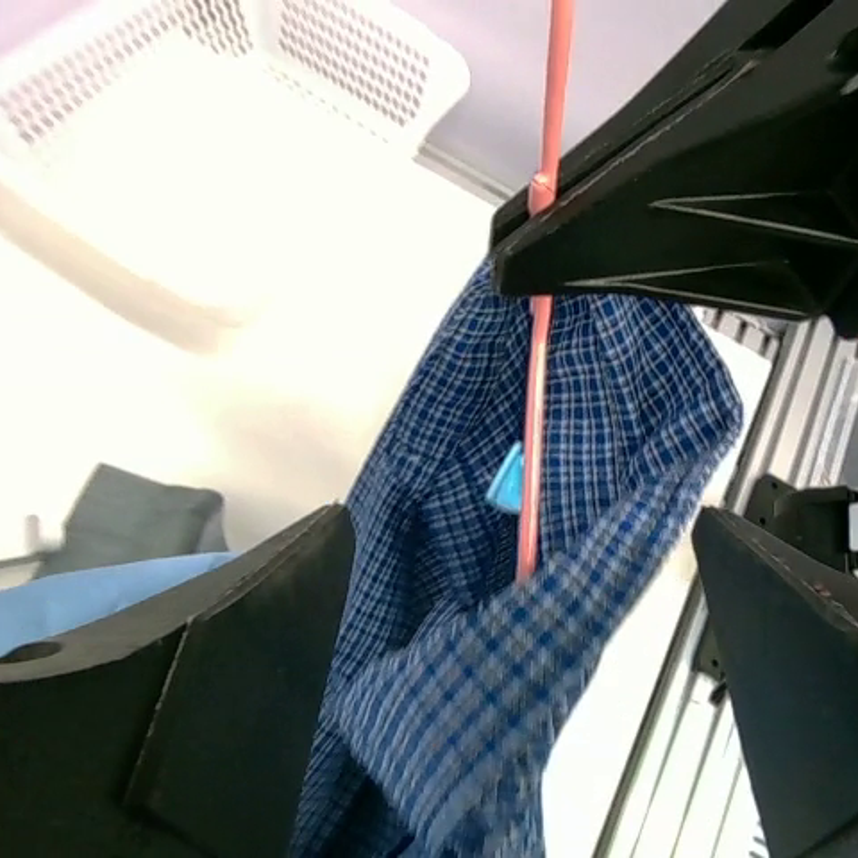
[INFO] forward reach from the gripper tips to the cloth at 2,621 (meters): 0.022
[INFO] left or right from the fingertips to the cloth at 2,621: left
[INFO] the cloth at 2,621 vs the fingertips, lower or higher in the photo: lower
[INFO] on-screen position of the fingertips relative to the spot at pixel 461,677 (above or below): above
